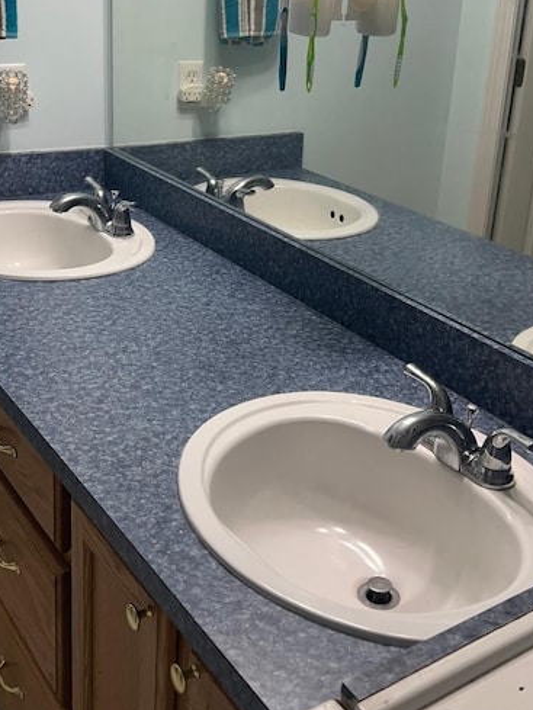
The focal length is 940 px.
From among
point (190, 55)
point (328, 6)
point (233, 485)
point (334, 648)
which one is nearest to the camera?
point (334, 648)

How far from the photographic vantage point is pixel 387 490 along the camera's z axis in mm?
1235

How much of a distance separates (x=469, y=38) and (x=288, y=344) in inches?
21.3

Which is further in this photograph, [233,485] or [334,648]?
[233,485]

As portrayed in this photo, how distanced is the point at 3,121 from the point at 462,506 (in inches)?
56.0

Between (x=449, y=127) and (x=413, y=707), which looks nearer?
(x=413, y=707)

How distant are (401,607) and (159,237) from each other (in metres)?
1.07

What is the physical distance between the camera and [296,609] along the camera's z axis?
3.01ft

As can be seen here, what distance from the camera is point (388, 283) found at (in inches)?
57.3

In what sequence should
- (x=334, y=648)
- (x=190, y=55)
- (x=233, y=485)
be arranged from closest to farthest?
(x=334, y=648) < (x=233, y=485) < (x=190, y=55)

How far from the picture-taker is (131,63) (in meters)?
2.10

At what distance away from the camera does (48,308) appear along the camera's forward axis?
159 cm

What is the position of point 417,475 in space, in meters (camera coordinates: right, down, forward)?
(0.19, 0.15, 1.19)

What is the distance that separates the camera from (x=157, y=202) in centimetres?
207

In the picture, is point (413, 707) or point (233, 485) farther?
point (233, 485)

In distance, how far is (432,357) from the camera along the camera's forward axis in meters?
1.38

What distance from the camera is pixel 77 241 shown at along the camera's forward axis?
204cm

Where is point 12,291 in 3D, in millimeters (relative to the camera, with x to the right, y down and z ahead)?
(-445, -114, 1653)

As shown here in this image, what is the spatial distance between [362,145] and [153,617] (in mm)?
848

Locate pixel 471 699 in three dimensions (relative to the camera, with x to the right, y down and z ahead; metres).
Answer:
(0.15, 0.24, 0.69)

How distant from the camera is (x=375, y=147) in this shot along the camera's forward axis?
1515mm

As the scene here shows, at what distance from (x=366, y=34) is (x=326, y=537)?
777mm

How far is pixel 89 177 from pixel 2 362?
0.86m
